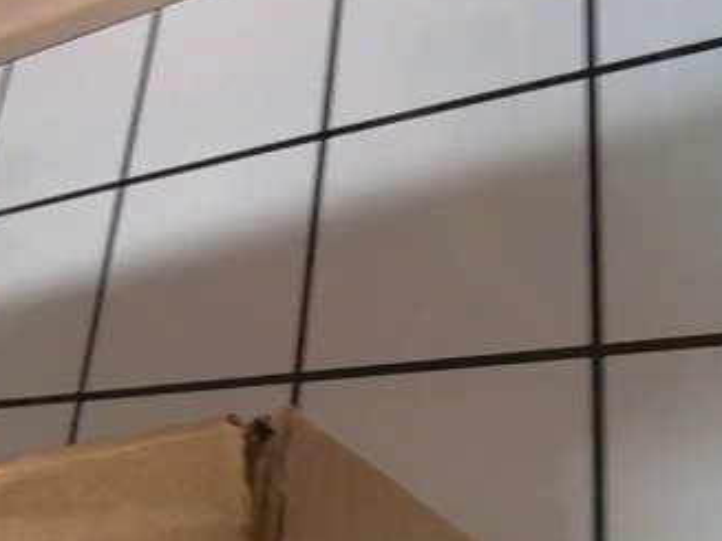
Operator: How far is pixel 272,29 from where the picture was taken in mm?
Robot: From where the picture was taken, pixel 272,29 is about 386 mm away.
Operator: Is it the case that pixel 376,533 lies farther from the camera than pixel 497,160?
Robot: no
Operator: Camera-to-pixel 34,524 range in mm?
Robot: Pixel 34,524 is at a depth of 111 mm.
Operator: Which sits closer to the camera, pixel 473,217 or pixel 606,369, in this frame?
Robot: Between pixel 606,369 and pixel 473,217, the nearer to the camera turns out to be pixel 606,369.
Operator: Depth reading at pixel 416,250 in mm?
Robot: The distance from the camera to pixel 416,250 comes out to 302 mm.
